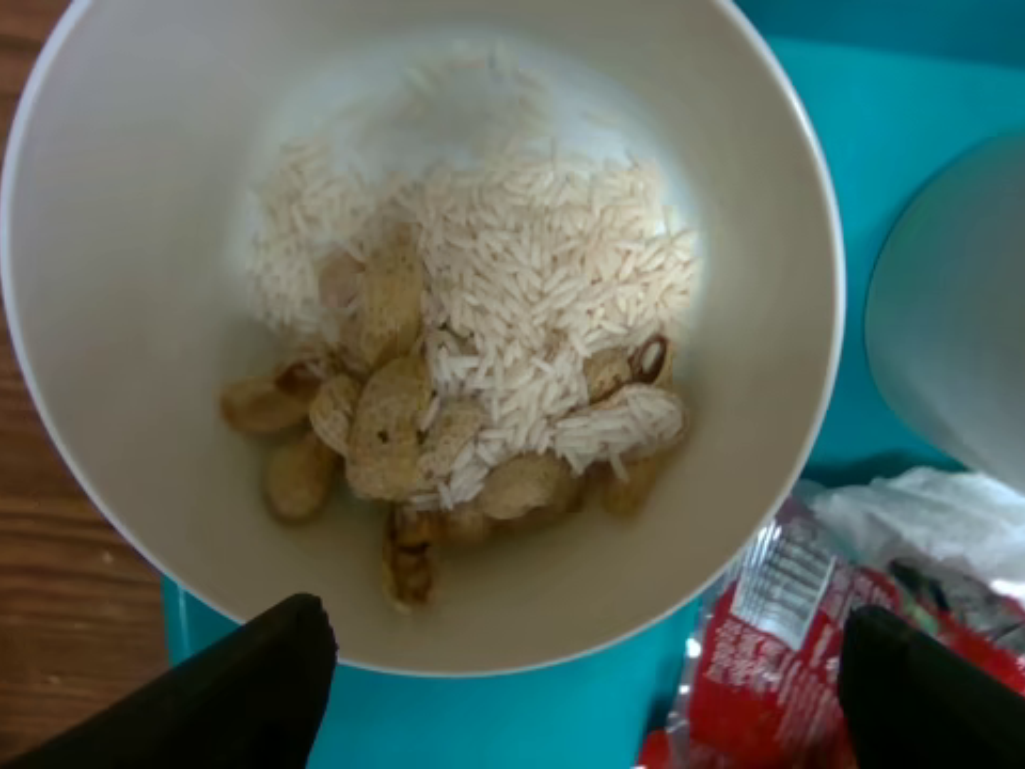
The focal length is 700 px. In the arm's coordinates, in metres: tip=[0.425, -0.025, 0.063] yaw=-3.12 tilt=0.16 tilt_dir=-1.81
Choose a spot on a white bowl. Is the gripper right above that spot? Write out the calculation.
White bowl: at (167, 75)
Where the gripper would land: (575, 489)
Gap right in the image: about -0.060 m
Gap up in the image: about 0.073 m
Image right, in the arm's axes = (cos(yaw), sin(yaw)) = (cos(-3.12), sin(-3.12)) = (-1.000, -0.022)
Image up, in the arm's axes = (-sin(yaw), cos(yaw)) = (0.022, -1.000)
Move = gap right * image right + gap up * image up = -0.060 * (-1.000, -0.022) + 0.073 * (0.022, -1.000) = (0.062, -0.072) m
New position = tip + move = (0.425, -0.025) + (0.062, -0.072) = (0.487, -0.097) m
Distance to move = sqrt(0.062^2 + (-0.072)^2) = 0.095 m
Lined up (within 0.02 m)? 0.095 >= 0.02, so no
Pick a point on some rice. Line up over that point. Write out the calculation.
Rice: at (556, 244)
Where the gripper would land: (575, 489)
Gap right in the image: about -0.003 m
Gap up in the image: about 0.046 m
Image right, in the arm's axes = (cos(yaw), sin(yaw)) = (cos(-3.12), sin(-3.12)) = (-1.000, -0.022)
Image up, in the arm's axes = (-sin(yaw), cos(yaw)) = (0.022, -1.000)
Move = gap right * image right + gap up * image up = -0.003 * (-1.000, -0.022) + 0.046 * (0.022, -1.000) = (0.004, -0.046) m
New position = tip + move = (0.425, -0.025) + (0.004, -0.046) = (0.429, -0.071) m
Distance to move = sqrt(0.004^2 + (-0.046)^2) = 0.046 m
Lined up before moving (within 0.02 m)? 0.046 >= 0.02, so no
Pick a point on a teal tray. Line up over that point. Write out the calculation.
Teal tray: at (921, 75)
Where the gripper would land: (575, 489)
Gap right in the image: about 0.071 m
Gap up in the image: about 0.079 m
Image right, in the arm's axes = (cos(yaw), sin(yaw)) = (cos(-3.12), sin(-3.12)) = (-1.000, -0.022)
Image up, in the arm's axes = (-sin(yaw), cos(yaw)) = (0.022, -1.000)
Move = gap right * image right + gap up * image up = 0.071 * (-1.000, -0.022) + 0.079 * (0.022, -1.000) = (-0.069, -0.081) m
New position = tip + move = (0.425, -0.025) + (-0.069, -0.081) = (0.356, -0.106) m
Distance to move = sqrt((-0.069)^2 + (-0.081)^2) = 0.106 m
Lined up before moving (within 0.02 m)? 0.106 >= 0.02, so no
